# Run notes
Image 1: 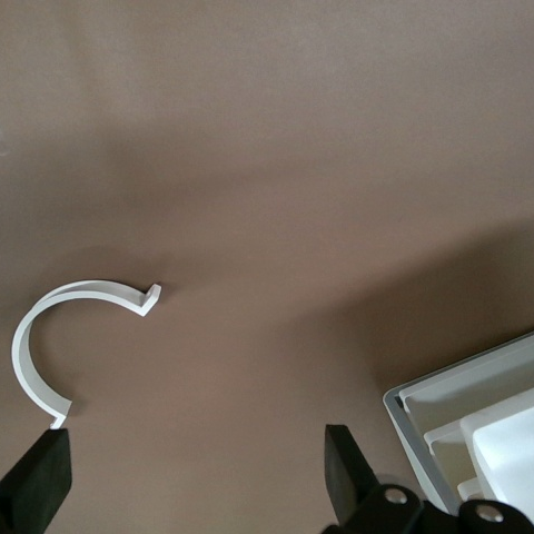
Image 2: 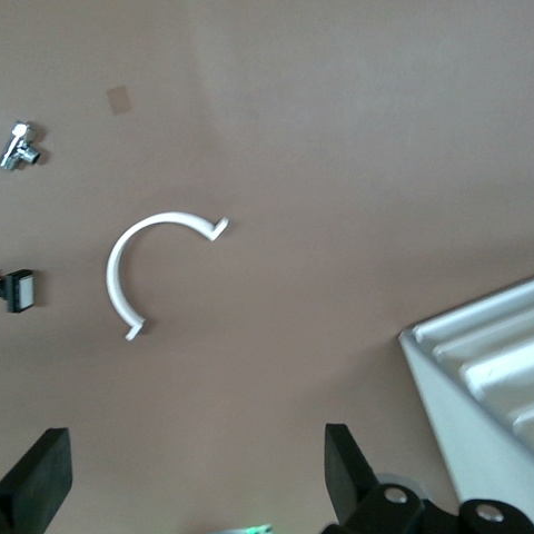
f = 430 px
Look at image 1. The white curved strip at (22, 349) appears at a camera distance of 43.0 centimetres.
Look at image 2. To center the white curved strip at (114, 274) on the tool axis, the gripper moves 13.4 centimetres left and 2.5 centimetres up.
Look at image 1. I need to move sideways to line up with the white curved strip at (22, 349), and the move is 19.5 centimetres left.
